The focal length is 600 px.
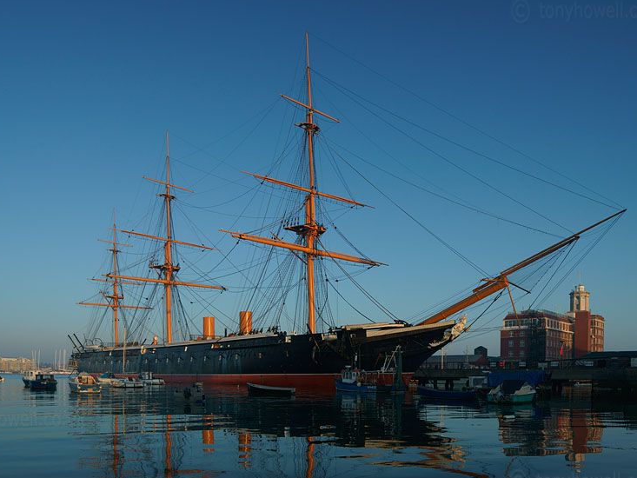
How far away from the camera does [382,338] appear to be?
175ft

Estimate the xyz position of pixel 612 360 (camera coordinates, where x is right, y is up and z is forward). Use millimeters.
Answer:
(31750, -13174, 65577)

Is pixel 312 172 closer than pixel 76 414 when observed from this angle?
No

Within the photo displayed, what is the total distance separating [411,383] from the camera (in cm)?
6039

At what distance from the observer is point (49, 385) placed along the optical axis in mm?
71499

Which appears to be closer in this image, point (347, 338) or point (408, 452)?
point (408, 452)

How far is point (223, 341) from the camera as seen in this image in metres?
64.9

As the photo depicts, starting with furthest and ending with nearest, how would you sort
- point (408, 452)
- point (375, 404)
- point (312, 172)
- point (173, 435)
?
point (312, 172) → point (375, 404) → point (173, 435) → point (408, 452)

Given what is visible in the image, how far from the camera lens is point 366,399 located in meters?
43.3

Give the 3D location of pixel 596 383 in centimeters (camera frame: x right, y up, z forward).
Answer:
(2248, -1175, 4897)

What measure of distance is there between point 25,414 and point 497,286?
116ft

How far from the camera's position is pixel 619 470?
1556 centimetres

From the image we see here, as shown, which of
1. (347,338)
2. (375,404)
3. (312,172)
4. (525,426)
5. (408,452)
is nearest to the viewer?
(408,452)

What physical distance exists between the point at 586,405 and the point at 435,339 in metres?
14.8

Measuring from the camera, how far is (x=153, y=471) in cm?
1450

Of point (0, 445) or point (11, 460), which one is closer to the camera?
point (11, 460)

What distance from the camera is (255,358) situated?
60.0 m

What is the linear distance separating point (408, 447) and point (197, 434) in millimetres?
7813

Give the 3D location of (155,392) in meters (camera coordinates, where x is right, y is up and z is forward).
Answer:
(-15.85, -15.00, 57.36)

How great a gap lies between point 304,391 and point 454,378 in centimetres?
1871

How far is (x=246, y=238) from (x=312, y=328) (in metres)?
11.3

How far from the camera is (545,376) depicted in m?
49.9

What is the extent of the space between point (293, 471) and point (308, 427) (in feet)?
32.3
